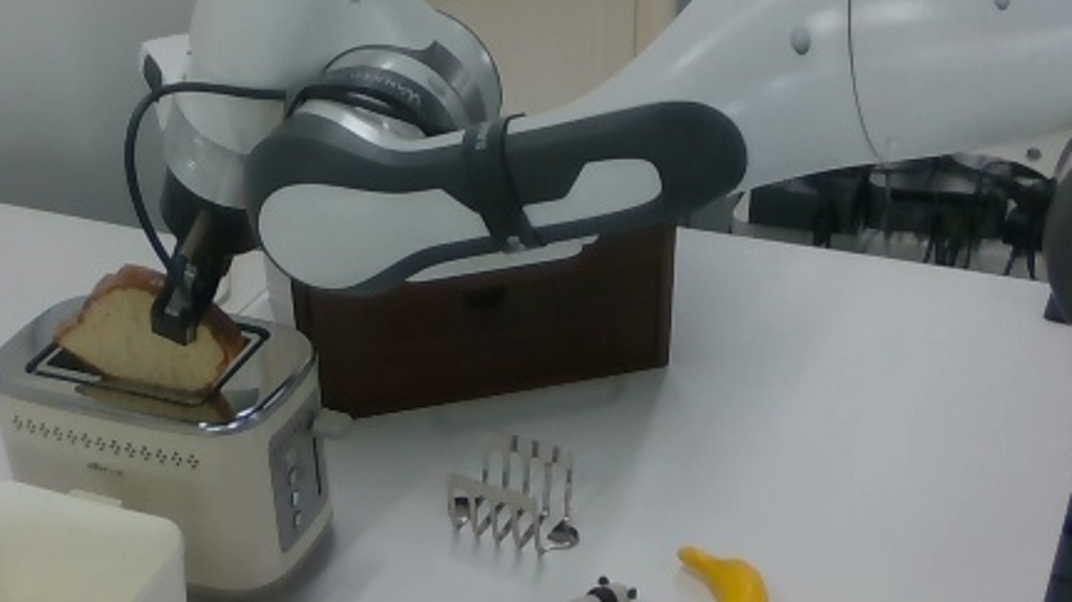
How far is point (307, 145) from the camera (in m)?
0.76
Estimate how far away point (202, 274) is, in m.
0.97
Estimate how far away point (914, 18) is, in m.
0.64
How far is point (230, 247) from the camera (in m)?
0.95
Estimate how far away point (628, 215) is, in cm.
71.6
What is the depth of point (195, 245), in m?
0.95
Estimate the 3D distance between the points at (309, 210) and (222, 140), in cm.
13.4
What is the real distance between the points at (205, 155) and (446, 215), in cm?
19.8
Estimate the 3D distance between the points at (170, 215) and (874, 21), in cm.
45.0
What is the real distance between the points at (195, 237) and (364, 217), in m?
0.22
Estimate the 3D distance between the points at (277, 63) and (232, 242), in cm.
15.9
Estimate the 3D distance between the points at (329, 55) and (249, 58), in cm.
4.4
